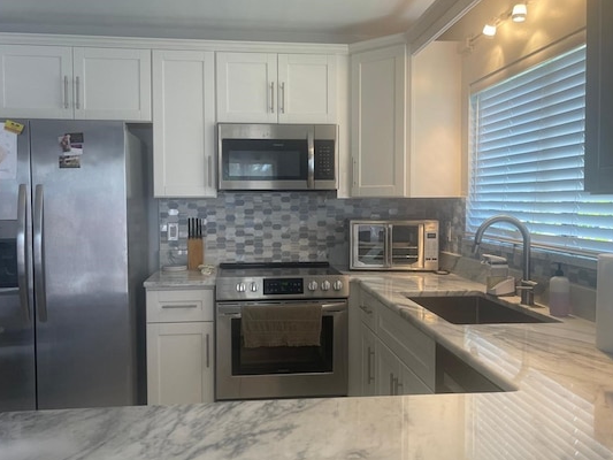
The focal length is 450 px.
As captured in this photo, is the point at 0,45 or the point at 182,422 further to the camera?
the point at 0,45

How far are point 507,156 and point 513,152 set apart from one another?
0.05 meters

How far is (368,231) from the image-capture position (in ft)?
9.40

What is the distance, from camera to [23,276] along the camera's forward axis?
2224 millimetres

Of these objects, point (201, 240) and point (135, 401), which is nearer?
point (135, 401)

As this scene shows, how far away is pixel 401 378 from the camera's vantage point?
1.89 meters

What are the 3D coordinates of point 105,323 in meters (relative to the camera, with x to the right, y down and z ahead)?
(-1.07, 0.50, 2.36)

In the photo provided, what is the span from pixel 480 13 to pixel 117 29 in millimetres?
2221

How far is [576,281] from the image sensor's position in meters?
1.81

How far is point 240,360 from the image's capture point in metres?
2.57

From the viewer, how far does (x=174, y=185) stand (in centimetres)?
273

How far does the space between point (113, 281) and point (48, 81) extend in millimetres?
1269

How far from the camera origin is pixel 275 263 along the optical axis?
10.2ft

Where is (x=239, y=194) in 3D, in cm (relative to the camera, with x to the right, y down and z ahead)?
(-46, -24, 307)

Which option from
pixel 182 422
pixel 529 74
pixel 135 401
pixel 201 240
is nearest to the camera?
pixel 182 422

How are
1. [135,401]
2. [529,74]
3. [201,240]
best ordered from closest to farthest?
[529,74] < [135,401] < [201,240]

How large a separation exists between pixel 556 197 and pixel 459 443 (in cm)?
156

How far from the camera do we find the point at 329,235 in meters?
3.19

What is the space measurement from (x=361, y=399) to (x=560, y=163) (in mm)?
1534

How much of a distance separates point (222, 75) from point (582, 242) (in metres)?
2.11

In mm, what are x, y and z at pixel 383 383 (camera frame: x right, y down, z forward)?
(365, 729, 2148)

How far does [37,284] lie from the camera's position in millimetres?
2253

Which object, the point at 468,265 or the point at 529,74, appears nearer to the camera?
the point at 529,74
